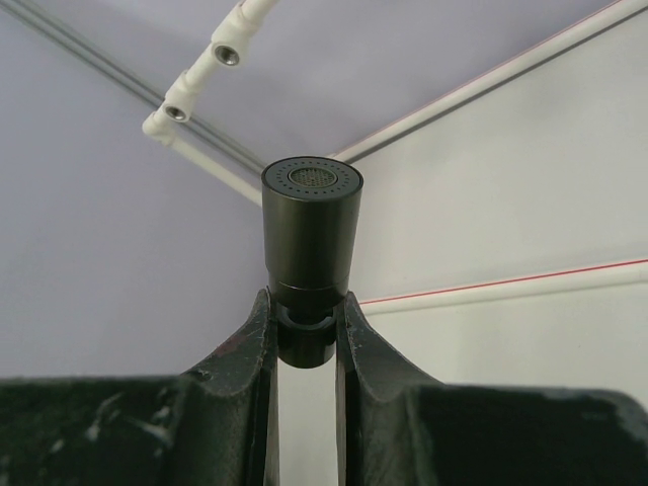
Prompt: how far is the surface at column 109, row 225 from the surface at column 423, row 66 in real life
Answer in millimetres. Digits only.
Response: 650

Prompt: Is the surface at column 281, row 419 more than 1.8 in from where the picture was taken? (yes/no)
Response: yes

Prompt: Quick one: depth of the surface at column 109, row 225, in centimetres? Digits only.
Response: 75.3

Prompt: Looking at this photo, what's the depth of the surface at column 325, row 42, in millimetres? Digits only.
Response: 693

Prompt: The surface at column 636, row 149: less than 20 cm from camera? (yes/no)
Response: no

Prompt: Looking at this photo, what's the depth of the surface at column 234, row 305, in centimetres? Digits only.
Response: 89.2

